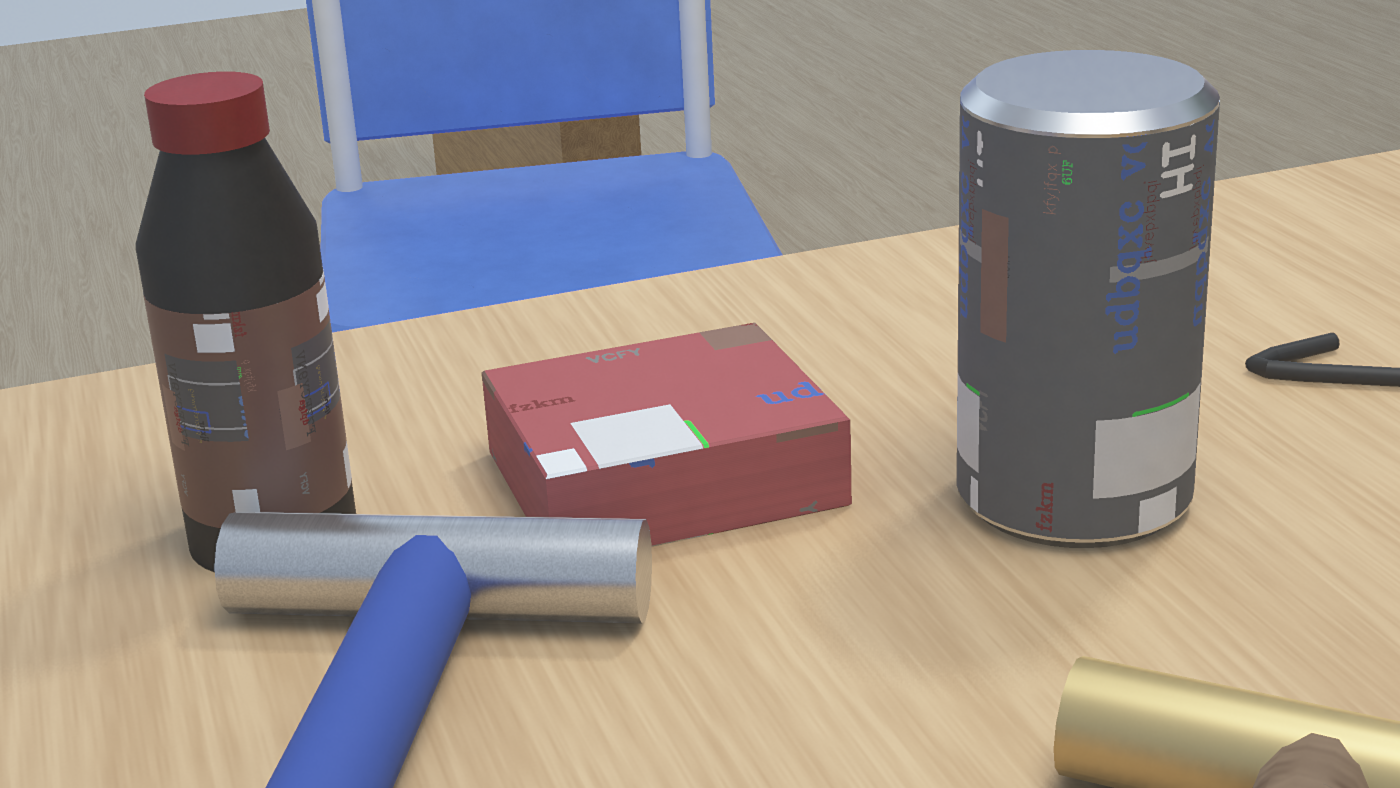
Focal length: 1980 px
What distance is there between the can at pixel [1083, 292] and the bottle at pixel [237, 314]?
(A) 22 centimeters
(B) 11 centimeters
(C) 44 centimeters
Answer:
A
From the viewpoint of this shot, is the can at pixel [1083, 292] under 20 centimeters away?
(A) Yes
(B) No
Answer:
B
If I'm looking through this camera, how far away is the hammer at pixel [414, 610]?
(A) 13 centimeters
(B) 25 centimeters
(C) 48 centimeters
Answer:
C
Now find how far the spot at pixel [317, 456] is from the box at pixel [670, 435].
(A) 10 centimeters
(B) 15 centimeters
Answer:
A
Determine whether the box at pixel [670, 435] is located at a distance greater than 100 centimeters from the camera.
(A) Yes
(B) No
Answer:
B
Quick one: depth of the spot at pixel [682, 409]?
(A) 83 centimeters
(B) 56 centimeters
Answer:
B
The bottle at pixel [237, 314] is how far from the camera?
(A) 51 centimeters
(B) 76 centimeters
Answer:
A
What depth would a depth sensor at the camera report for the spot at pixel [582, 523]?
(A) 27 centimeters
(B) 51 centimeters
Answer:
B
